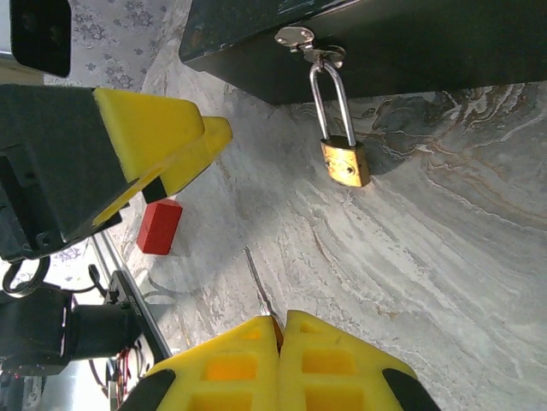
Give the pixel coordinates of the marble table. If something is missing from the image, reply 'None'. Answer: (427,274)
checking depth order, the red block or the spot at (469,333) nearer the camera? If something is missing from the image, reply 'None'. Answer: spot at (469,333)
